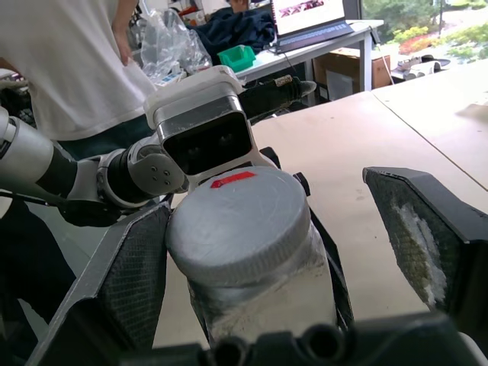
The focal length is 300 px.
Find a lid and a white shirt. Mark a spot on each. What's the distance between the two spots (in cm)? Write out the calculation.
Lid: pixel (237, 221), depth ~ 9.0 cm
White shirt: pixel (69, 61), depth ~ 94.8 cm
Difference in the image plane ~ 67.7 cm
Depth difference = 94.8 - 9.0 = 85.8 cm
Distance = sqrt(difference in the image plane**2 + depth difference**2) = sqrt(67.7**2 + 85.8**2) = 109.3 cm
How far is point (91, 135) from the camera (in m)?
1.033
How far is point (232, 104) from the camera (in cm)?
13.6
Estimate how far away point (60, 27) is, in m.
0.912
